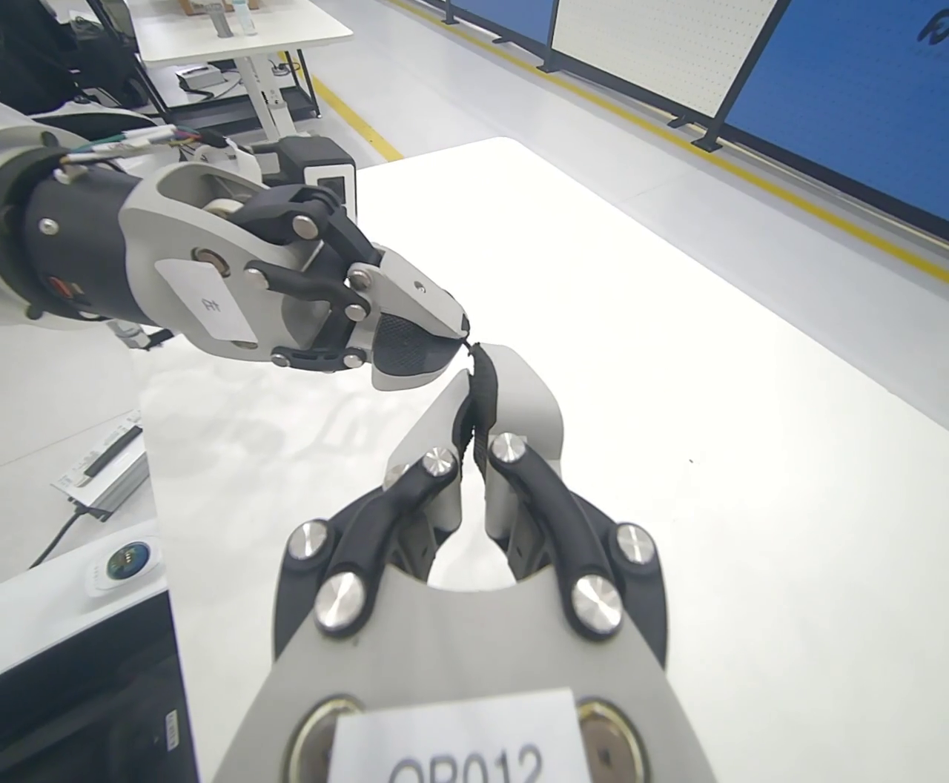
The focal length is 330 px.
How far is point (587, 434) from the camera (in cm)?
28.2
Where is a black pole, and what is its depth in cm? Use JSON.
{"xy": [706, 142], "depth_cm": 171.5}
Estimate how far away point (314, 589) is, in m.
0.061
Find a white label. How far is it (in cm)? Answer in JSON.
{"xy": [525, 738], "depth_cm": 4.2}
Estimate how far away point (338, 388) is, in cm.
29.0
